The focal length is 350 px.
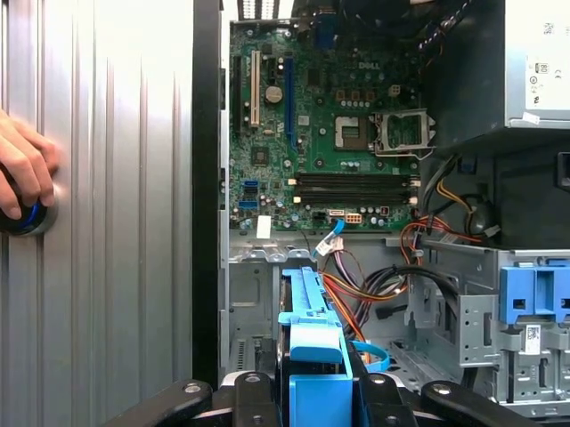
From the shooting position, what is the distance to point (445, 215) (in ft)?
1.48

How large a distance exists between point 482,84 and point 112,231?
43.0cm

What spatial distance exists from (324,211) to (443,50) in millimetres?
227

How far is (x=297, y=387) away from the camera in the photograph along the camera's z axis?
112 millimetres

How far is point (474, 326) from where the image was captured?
0.29m

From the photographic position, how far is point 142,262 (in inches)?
16.85

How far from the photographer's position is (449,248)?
1.180 feet

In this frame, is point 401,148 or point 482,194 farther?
point 482,194

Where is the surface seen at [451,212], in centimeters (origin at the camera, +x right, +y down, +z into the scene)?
(21.3, -0.8, 45.1)

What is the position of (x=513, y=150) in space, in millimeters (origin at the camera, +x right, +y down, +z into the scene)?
(262, -78, 400)

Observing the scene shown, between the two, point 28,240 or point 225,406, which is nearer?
point 225,406

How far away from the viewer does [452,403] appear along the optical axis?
9.7cm

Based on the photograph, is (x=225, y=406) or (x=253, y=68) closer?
(x=225, y=406)

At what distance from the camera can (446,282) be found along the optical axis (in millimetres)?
350

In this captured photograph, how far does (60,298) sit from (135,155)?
19.5 cm

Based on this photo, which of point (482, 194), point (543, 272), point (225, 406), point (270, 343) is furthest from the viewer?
point (482, 194)

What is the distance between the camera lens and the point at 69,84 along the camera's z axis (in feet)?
1.37

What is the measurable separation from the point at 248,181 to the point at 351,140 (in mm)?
135

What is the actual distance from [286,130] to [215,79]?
0.17 meters

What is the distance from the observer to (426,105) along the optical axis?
430 mm

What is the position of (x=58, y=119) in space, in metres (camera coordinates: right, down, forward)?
(-0.271, -0.118, 0.417)

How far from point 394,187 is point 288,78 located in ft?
0.60

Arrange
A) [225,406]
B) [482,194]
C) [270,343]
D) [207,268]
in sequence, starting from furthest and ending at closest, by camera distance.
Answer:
[482,194]
[270,343]
[207,268]
[225,406]
